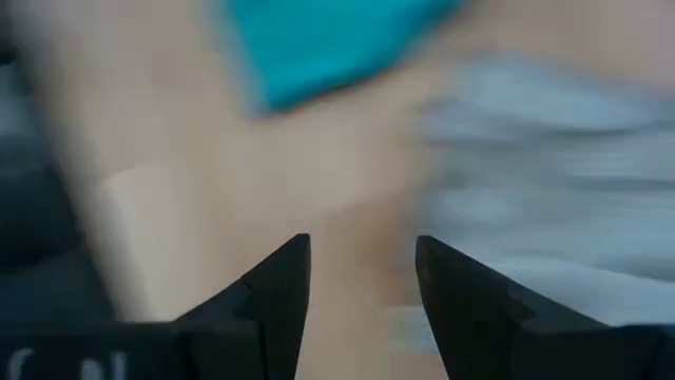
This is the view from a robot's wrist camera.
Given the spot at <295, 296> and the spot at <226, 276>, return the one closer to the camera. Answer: The spot at <295, 296>.
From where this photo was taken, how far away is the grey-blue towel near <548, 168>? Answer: 21.8 cm.
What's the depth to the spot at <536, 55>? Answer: 23.4 cm.
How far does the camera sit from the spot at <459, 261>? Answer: 8.3 cm.
